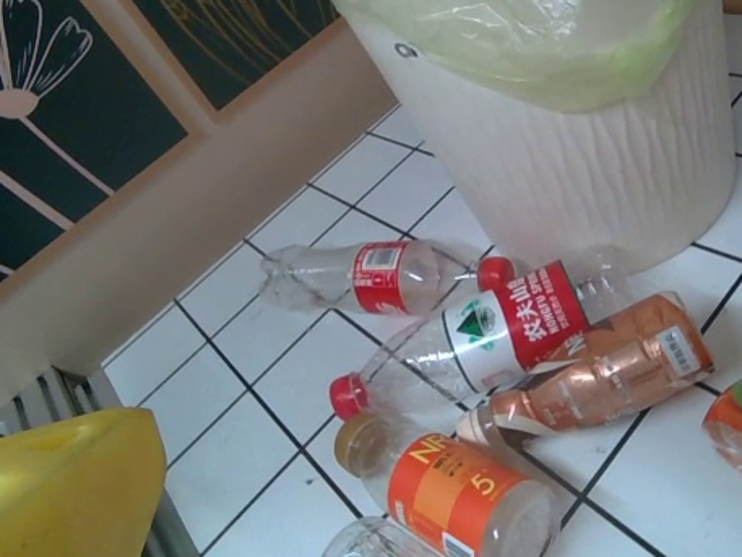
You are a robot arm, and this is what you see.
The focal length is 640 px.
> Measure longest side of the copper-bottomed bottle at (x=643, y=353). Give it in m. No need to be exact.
Roughly 0.15 meters at its longest.
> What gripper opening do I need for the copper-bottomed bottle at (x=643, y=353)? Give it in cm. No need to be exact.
Something like 5 centimeters.
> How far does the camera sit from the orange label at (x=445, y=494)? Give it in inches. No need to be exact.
Close to 14 inches.
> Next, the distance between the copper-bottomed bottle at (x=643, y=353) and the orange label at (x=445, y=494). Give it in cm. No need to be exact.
About 14 centimeters apart.
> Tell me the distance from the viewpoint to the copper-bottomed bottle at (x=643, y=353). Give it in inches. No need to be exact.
14 inches.
